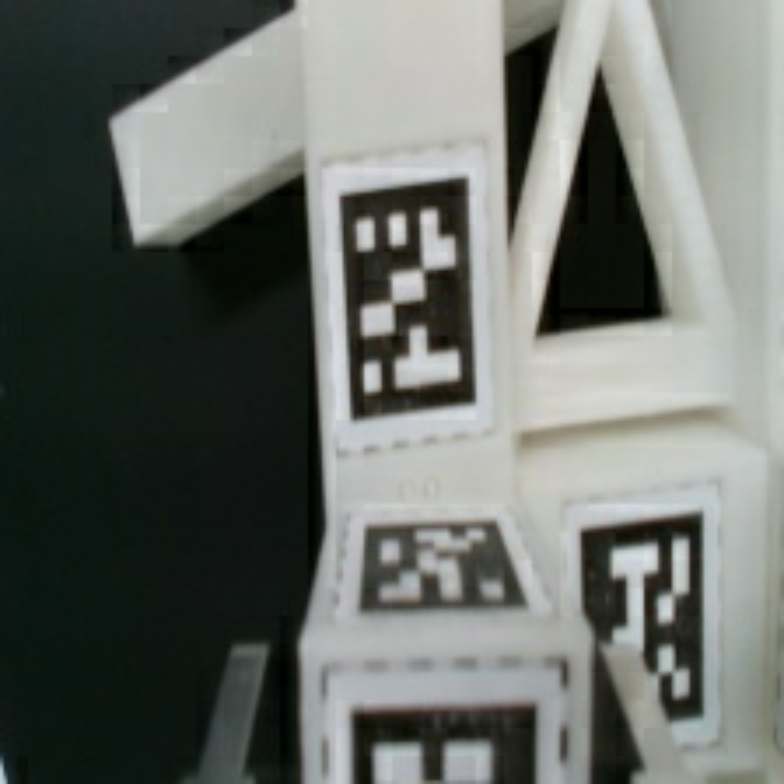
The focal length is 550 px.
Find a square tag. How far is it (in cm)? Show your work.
Position in the image: (407, 236)
Edges: (331, 301), (489, 294)
Span in pixels = √((489 − 331)² + (301 − 294)²) = 158 px
True span ≈ 2.9 cm
Distance = focal length × true span / span in pixels = 550 × 2.9 / 158 = 10.1 cm
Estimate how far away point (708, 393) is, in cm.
11.1
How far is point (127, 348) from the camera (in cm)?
18.8
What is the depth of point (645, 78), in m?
0.12
